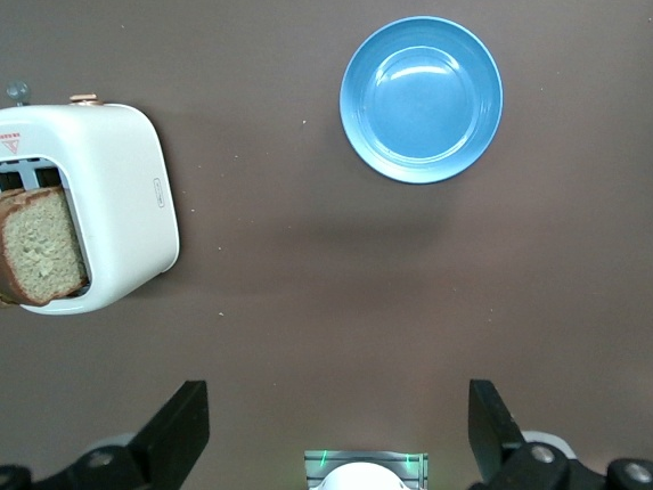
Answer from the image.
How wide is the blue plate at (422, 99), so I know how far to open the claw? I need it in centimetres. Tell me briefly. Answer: In reality, the blue plate at (422, 99) is 19.7cm wide.
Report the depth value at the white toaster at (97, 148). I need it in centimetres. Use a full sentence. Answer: The white toaster at (97, 148) lies at roughly 46.2cm from the camera.
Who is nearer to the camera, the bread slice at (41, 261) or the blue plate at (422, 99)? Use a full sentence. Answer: Of the bread slice at (41, 261) and the blue plate at (422, 99), the one in front from the camera's view is the bread slice.
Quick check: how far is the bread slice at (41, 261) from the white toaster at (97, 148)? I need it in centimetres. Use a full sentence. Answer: The distance of the bread slice at (41, 261) from the white toaster at (97, 148) is about 12.6cm.
